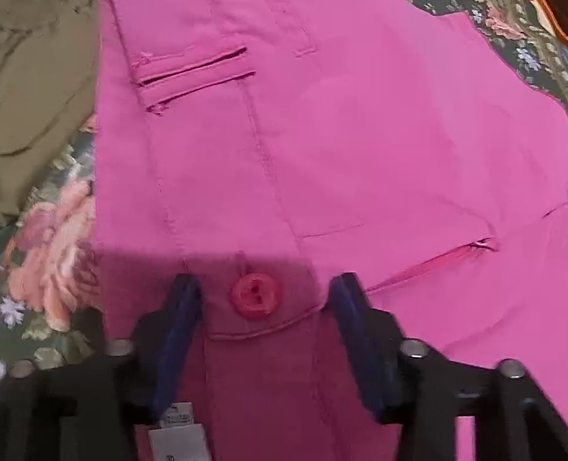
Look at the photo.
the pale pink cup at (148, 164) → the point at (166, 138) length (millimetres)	not in view
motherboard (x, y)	can't see any motherboard
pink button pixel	(252, 293)
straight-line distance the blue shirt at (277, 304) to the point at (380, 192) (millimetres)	not in the image
